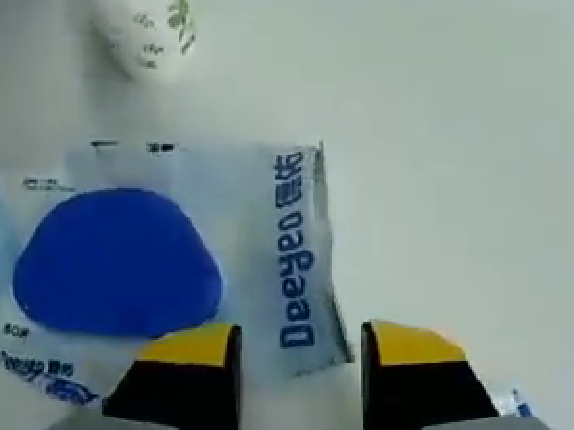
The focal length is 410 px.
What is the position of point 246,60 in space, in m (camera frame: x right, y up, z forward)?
(-0.026, 0.097, 0.241)

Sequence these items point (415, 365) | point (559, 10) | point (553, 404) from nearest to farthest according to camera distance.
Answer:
point (415, 365) → point (553, 404) → point (559, 10)

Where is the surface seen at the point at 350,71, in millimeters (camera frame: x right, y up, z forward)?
(38, 85, 230)

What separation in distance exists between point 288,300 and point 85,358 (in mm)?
102

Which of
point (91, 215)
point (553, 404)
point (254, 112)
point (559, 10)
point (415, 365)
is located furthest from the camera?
point (559, 10)

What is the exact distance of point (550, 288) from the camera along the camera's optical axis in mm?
165

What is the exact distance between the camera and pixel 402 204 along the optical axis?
7.55 inches

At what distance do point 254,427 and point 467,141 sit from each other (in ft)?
0.580

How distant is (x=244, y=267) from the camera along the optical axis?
0.576 feet

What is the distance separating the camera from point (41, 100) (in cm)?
24.5

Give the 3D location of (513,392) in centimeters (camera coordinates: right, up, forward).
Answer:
(9.8, -8.4, 14.8)

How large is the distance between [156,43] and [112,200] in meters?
0.093

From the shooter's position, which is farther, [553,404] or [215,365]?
[553,404]

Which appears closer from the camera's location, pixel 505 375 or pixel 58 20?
pixel 505 375

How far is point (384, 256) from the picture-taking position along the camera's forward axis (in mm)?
182

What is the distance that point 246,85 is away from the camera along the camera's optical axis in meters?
0.232

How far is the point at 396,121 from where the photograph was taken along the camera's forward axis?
0.697 ft

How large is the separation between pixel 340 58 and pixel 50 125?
196mm

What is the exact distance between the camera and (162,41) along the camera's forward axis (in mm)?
208

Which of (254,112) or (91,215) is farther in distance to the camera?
(254,112)

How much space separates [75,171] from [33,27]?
20.1 centimetres

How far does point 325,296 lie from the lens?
0.150 meters

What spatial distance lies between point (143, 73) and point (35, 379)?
18.8cm
